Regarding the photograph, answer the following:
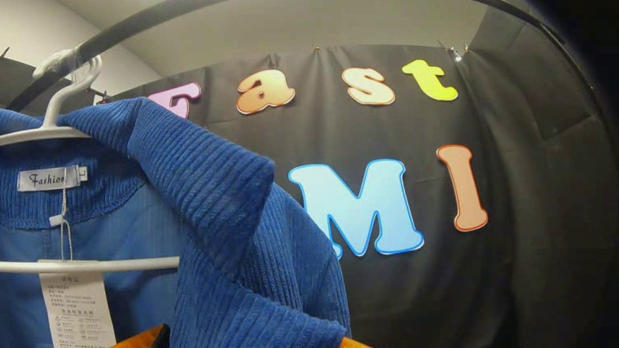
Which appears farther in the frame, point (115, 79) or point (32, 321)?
point (115, 79)

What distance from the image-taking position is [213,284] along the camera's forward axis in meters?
0.091

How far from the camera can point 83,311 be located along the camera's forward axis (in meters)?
0.092

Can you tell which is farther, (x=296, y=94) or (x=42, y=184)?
(x=296, y=94)

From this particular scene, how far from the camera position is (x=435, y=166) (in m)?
0.723

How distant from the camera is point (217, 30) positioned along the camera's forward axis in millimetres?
2057

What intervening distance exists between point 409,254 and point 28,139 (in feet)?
2.388

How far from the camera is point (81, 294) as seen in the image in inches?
3.74

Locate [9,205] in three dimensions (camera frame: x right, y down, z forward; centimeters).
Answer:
(-18.9, 1.4, 8.1)

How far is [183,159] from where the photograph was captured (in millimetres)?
95

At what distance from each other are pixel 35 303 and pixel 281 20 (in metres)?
2.708

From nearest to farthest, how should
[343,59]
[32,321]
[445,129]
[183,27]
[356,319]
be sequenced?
1. [32,321]
2. [356,319]
3. [445,129]
4. [343,59]
5. [183,27]

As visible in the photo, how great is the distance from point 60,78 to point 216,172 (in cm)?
18.8

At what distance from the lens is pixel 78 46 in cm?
11.5

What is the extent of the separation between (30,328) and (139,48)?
2821 millimetres

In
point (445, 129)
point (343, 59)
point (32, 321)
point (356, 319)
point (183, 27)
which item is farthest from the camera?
point (183, 27)

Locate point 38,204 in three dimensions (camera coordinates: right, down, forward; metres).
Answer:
(-0.167, 0.015, 0.097)

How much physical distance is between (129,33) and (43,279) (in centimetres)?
19.6

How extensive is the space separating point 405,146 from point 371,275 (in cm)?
42.9

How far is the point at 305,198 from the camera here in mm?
710

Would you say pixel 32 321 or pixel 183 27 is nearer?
pixel 32 321

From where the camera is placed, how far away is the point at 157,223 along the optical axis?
132mm

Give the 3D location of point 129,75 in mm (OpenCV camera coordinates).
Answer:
(-1741, -1272, 2076)
